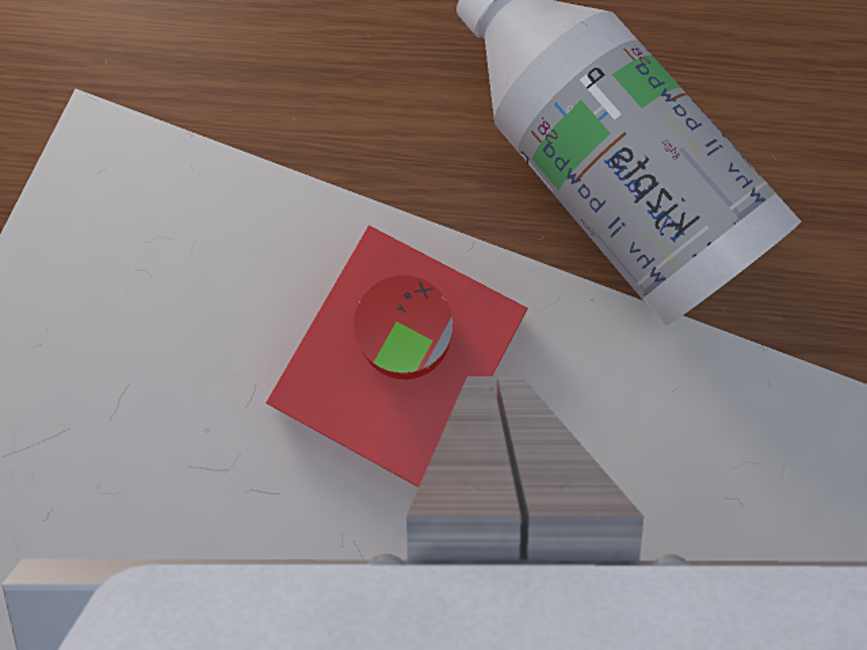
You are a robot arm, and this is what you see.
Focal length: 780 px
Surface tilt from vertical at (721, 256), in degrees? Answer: 68°.
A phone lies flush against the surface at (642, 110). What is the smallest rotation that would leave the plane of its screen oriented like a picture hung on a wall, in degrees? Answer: 88°.
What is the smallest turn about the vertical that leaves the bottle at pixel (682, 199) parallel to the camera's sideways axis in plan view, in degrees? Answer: 52°.
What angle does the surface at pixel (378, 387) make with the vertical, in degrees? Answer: 90°.
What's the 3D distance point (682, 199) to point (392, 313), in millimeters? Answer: 120 millimeters.
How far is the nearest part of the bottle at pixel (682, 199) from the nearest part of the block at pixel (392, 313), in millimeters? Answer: 40 millimeters.
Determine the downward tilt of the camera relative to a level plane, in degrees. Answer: 79°.
